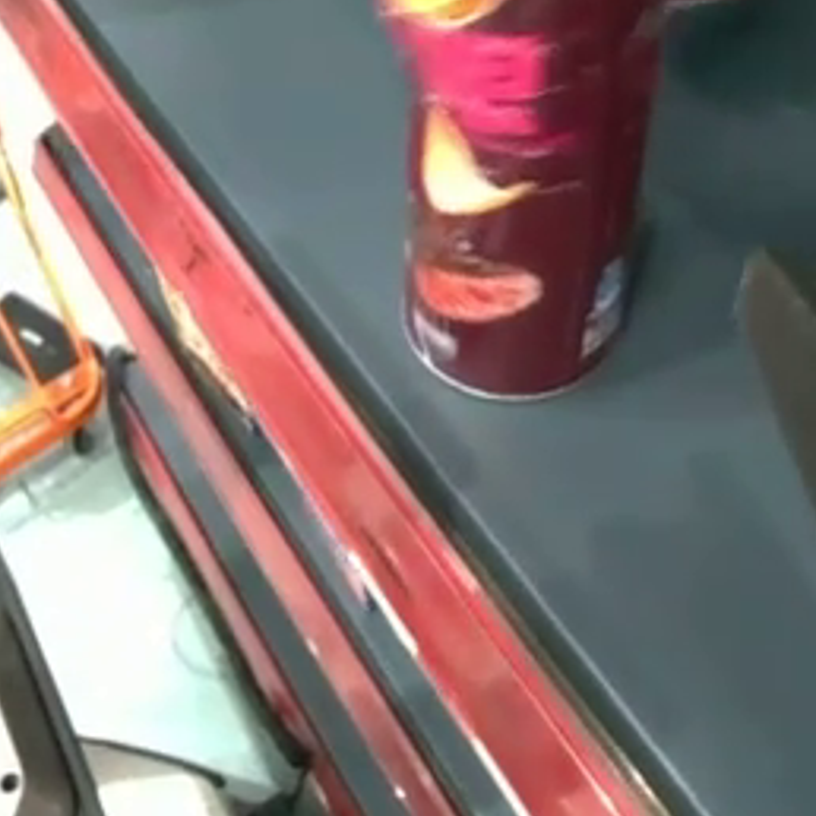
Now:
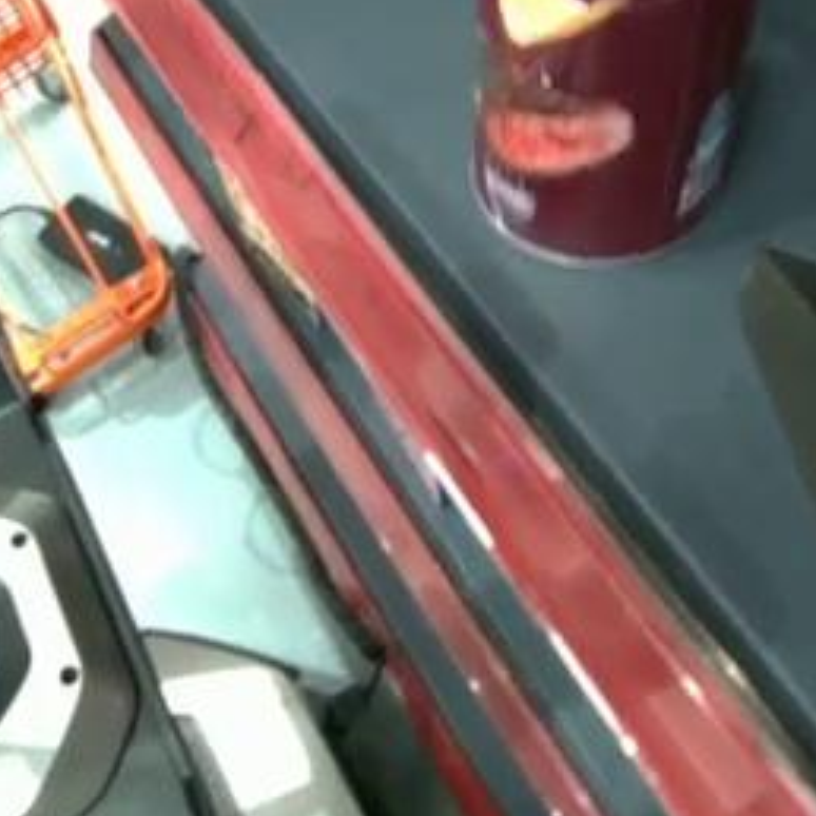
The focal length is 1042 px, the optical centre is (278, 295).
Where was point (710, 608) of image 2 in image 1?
[619, 724]
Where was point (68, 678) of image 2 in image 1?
[8, 785]
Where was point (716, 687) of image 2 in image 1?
[627, 799]
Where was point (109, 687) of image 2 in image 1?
[47, 795]
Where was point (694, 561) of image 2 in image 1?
[596, 672]
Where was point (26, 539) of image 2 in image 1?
out of view
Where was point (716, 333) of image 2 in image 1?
[615, 464]
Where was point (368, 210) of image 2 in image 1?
[307, 341]
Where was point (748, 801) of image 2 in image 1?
out of view
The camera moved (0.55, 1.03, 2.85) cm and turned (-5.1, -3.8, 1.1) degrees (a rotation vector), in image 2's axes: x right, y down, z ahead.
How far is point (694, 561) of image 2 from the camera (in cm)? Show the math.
Match in image 1: (596, 672)
Lens distortion: small
Corrected for the turn = (596, 672) rotated by (5.1, 3.8, -1.1) degrees = (670, 571)
Disparity in x = 670 − 694 = -24 px
Pixels from centre = 670 − 278 = 392 px
Depth = (focal length × move right − pixels from centre × move ahead) ÷ disparity = (1042 × 0.55 − 392 × 2.85) ÷ (-24) = (573.1 − 1117.2) ÷ (-24) = -544.1 ÷ (-24) = 22.7 cm
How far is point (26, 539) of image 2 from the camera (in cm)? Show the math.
Match in image 1: out of view, so can't triangulate
Estimated depth ≈ 40.0 cm
